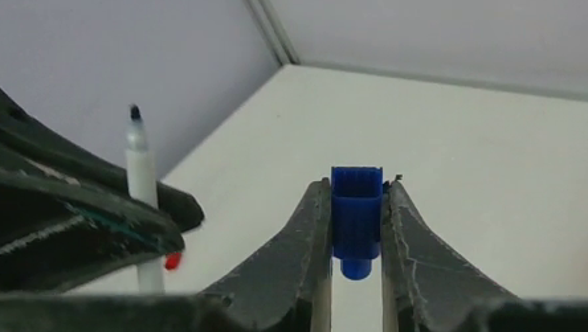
Q1. Judging by depth only, is the surface at (503, 220) nearer to the viewer than the surface at (348, 124)? True or false?
A1. True

Q2. Can you tell if the surface at (368, 19) is more than 400 mm away from the camera? True or false?
A2. True

Q3. Estimate depth: the surface at (201, 143). Report lengths in millimeters. No need to be exact.
A3. 918

Q4. Under 800 mm from the camera, the surface at (250, 58)? True or false?
A4. False

Q5. Identify the one closer to the camera: the surface at (260, 91) or the surface at (462, 121).
A5. surface at (462, 121)

Q6. How far do you reckon the surface at (368, 19) is from the surface at (201, 143) (millimeters)? No need to be exact.
A6. 323

